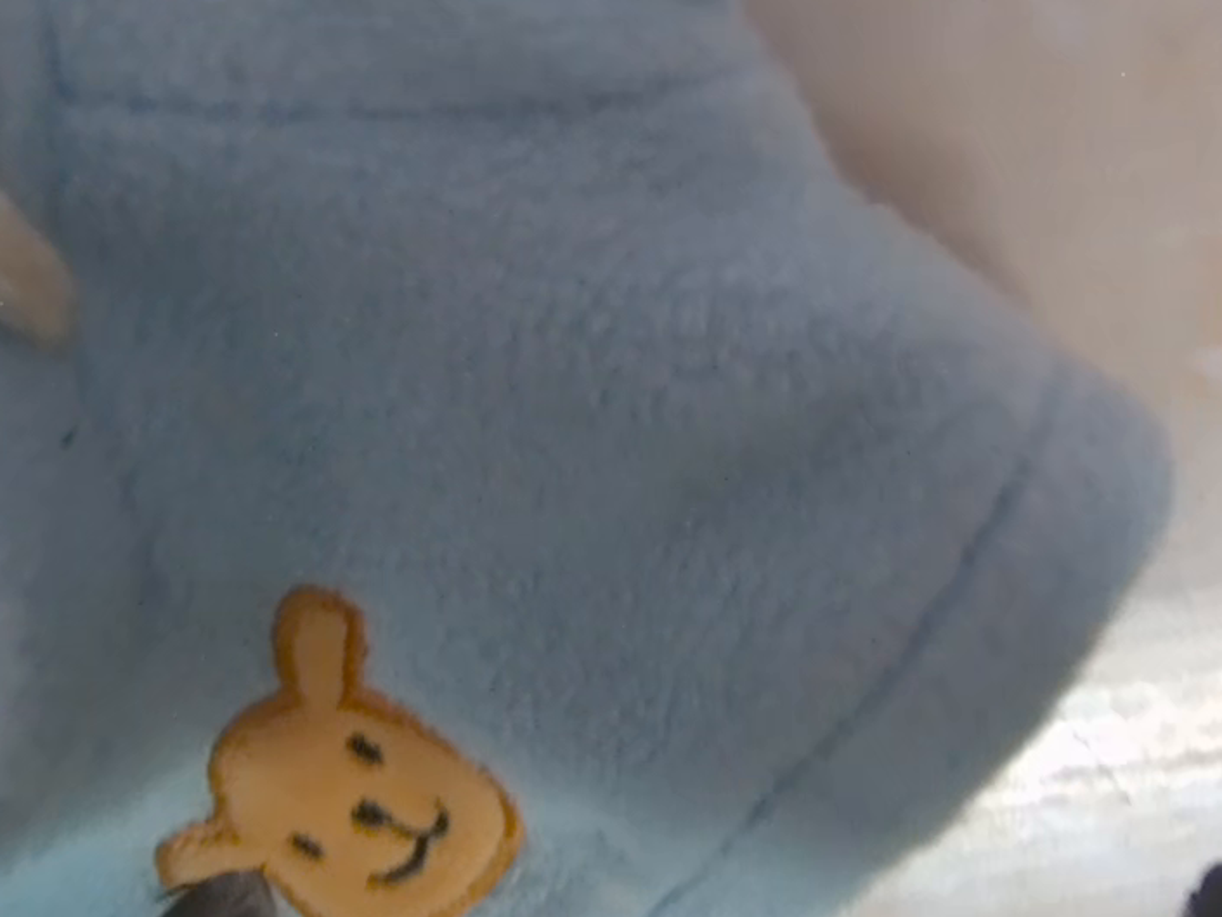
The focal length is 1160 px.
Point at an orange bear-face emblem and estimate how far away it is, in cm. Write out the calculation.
Location: (356, 799)
Opposite edges: (229, 729), (509, 871)
Size in the image = √((509 − 229)² + (871 − 729)²) = 314 px
Actual size ≈ 3.1 cm
Depth = focal length × actual size / size in the image = 1160 × 3.1 / 314 = 11.5 cm
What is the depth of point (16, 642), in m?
0.09
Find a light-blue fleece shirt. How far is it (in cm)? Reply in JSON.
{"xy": [474, 198], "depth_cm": 8.9}
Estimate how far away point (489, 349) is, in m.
0.09
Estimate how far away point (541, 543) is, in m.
0.10
